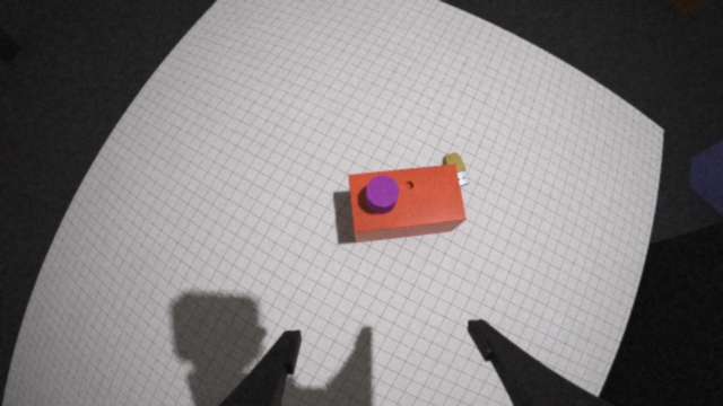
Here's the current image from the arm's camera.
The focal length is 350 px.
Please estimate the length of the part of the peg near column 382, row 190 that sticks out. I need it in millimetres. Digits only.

21

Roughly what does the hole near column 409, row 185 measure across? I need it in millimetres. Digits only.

6

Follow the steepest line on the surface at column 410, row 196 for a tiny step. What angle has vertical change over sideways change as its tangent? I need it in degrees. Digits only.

0

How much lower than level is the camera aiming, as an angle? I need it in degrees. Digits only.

75

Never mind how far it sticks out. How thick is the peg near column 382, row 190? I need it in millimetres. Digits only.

22

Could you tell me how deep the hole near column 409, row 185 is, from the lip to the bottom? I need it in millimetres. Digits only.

5

